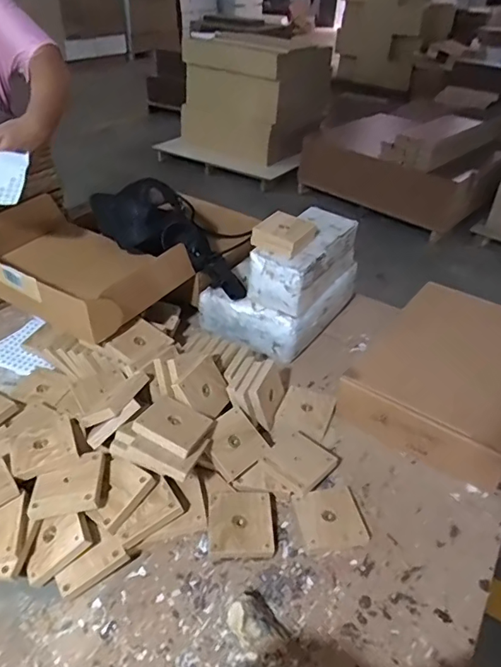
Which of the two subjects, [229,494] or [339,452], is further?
[339,452]

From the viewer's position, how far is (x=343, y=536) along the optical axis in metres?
0.650

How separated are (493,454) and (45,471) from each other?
23.63 inches

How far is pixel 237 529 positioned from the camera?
0.644 m

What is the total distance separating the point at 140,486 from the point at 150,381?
16.3 centimetres

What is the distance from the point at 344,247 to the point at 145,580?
0.659 metres

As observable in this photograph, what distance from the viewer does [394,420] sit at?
2.503 feet

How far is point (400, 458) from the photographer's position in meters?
0.772

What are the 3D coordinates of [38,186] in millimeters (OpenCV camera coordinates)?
(-428, -296, 1009)

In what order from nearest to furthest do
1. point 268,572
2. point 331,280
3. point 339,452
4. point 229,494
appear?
point 268,572
point 229,494
point 339,452
point 331,280

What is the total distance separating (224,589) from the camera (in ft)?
1.967

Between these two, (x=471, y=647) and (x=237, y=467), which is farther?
(x=237, y=467)

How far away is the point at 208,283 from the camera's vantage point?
94.9cm

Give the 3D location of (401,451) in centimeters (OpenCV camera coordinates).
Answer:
(23.5, 18.3, 77.8)

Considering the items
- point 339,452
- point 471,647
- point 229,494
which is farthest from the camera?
point 339,452

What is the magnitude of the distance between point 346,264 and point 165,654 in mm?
744

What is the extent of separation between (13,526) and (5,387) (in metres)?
0.330

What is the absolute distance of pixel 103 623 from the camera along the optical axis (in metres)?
0.570

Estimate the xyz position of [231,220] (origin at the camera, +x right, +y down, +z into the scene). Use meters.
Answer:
(-0.045, -0.264, 1.166)

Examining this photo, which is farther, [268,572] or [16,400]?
[16,400]

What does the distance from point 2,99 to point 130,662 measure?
1254mm

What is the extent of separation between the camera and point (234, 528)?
644 mm

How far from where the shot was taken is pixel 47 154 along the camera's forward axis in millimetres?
999
